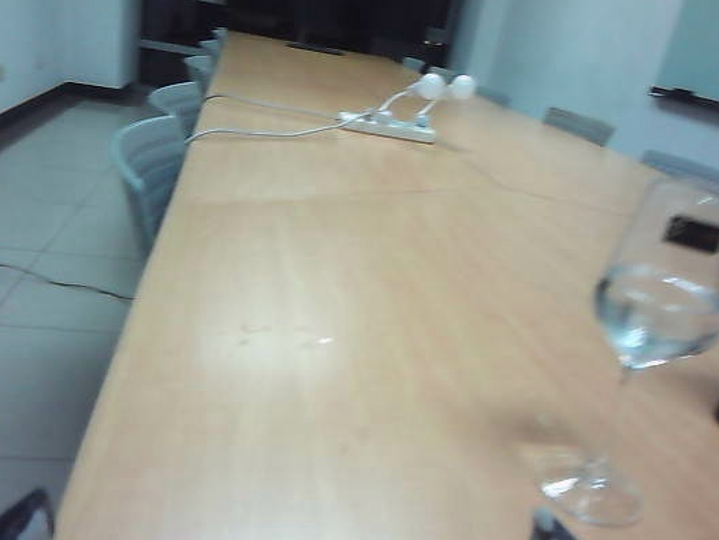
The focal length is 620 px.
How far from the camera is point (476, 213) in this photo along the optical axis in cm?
114.3

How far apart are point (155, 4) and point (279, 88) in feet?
12.725

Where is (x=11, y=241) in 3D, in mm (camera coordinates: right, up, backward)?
(-1501, 124, -2668)

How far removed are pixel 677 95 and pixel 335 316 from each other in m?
4.012

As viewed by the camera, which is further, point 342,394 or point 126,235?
point 126,235

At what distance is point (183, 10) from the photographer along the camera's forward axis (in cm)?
552.3

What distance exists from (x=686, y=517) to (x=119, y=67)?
544.3 centimetres

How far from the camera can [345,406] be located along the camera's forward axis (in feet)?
1.639

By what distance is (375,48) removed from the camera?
5.252 m

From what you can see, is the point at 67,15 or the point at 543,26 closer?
the point at 67,15

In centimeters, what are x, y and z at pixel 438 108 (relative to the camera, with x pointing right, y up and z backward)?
(33.5, 68.9, -265.8)

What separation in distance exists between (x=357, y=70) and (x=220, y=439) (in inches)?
135.72

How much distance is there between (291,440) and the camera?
17.65 inches

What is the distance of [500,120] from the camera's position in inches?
103.35

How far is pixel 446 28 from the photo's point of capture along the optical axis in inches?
233.44

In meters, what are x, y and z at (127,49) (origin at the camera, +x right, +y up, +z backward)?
(-1.962, 1.865, -5.255)

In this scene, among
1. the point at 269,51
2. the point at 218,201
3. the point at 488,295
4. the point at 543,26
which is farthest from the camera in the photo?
the point at 543,26

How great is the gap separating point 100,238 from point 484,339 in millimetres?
2588

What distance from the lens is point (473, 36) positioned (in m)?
5.846

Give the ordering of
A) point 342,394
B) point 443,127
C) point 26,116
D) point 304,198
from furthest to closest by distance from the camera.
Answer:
point 26,116
point 443,127
point 304,198
point 342,394

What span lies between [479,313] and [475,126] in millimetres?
1752

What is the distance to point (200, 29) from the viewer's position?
5569 mm

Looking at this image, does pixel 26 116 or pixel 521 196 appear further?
pixel 26 116
